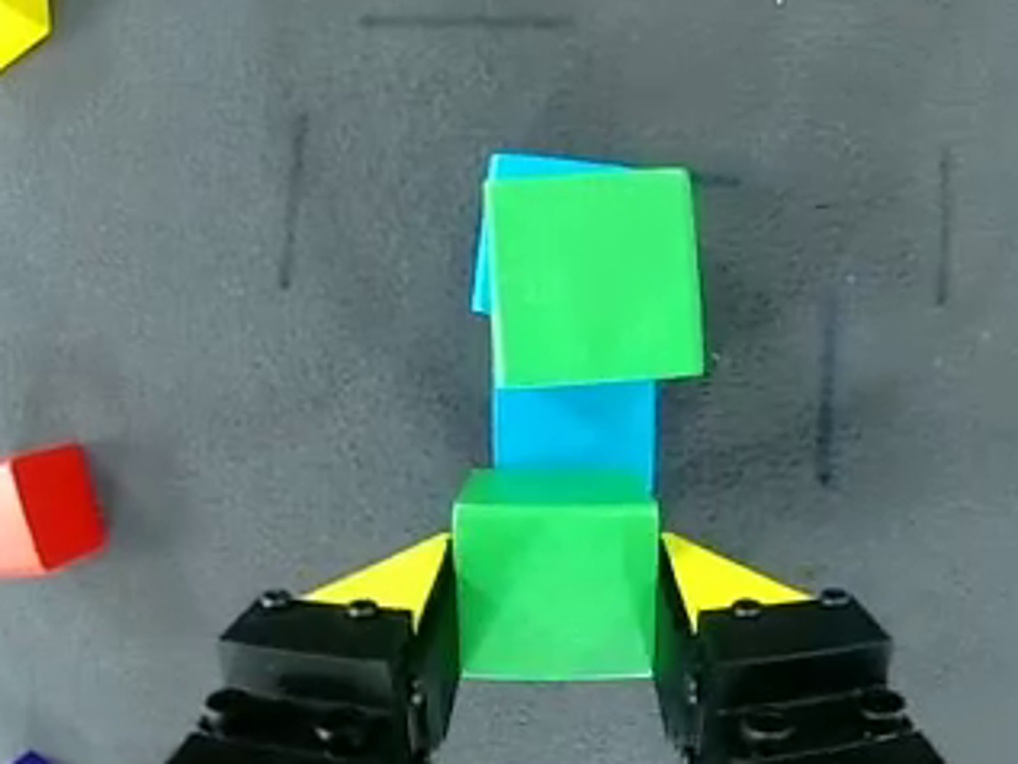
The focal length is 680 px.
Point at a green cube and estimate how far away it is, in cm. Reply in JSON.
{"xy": [592, 255], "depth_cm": 9.4}
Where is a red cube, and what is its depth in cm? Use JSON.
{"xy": [27, 505], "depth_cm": 11.8}
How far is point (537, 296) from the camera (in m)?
0.093
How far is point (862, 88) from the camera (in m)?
0.152
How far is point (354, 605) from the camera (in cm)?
7.2
